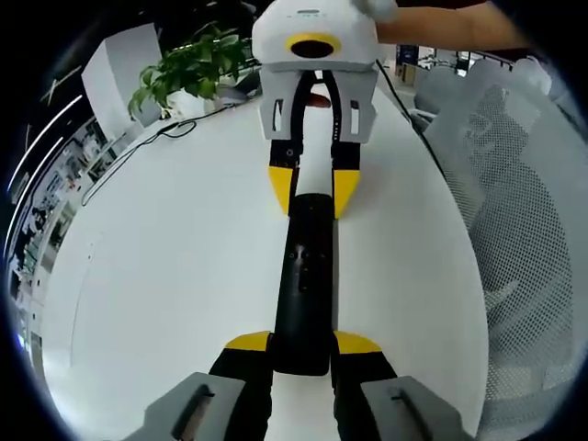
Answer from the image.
Question: Can you tell how far the long black remote control @ x=304, y=276 is from the camera, in inches? No need to be exact. Spell it out.
Answer: Five inches.

Question: Does the gap between the lens and the white table @ x=174, y=265 exceed 16 inches? Return a boolean.
Answer: False

Question: Which is the closer of the two, pixel x=341, y=109 or pixel x=453, y=212?
Answer: Pixel x=341, y=109.

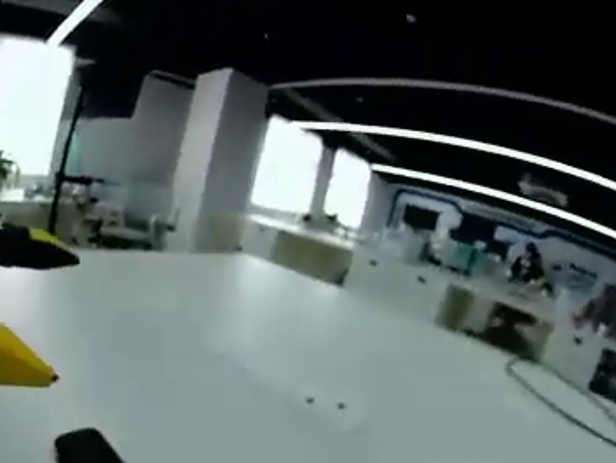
Question: Can you tell how far pixel x=131, y=154 is from the camera, in inches? No need to be exact. Spell it out.
Answer: One hundred forty-nine inches.

Question: Does the gap between the lens and pixel x=130, y=172 exceed 200 inches? Return a boolean.
Answer: False

Question: Which is the closer of the two, pixel x=562, y=228 or pixel x=135, y=324?
Answer: Pixel x=135, y=324.

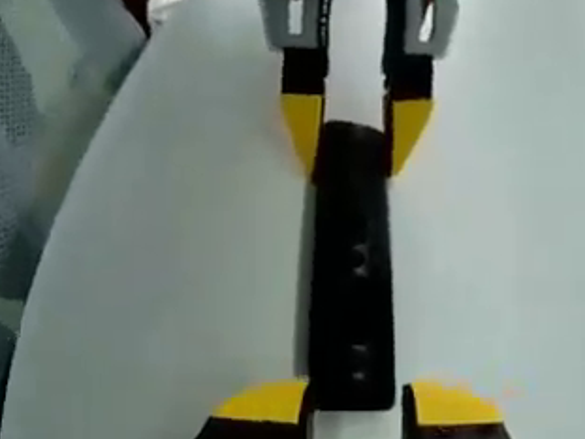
Question: Can you tell how far the remote @ x=352, y=270 is from the camera, in inches? No need to be exact. Spell it out.
Answer: Seven inches.

Question: Does the gap between the lens and pixel x=320, y=121 exceed 4 inches? Return a boolean.
Answer: True

Question: Which is the closer of the two, pixel x=87, y=49 or pixel x=162, y=255?
Answer: Pixel x=162, y=255.

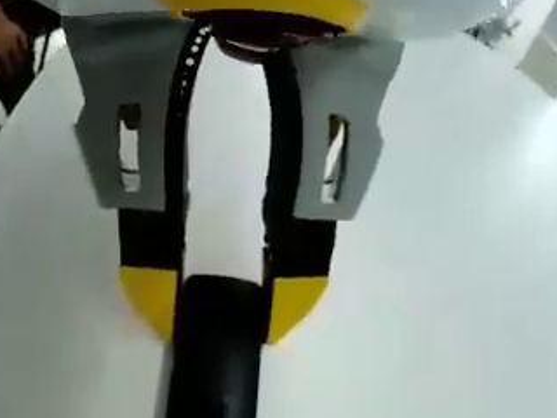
Question: Can you tell how far pixel x=30, y=255 is from the camera, in inches? No need to be exact. Spell it out.
Answer: Six inches.

Question: Does the gap between the lens and the remote @ x=211, y=382 exceed 9.5 inches? Return a boolean.
Answer: False

Question: Which is the closer of the two, pixel x=131, y=391 or pixel x=115, y=202?
Answer: Pixel x=115, y=202.

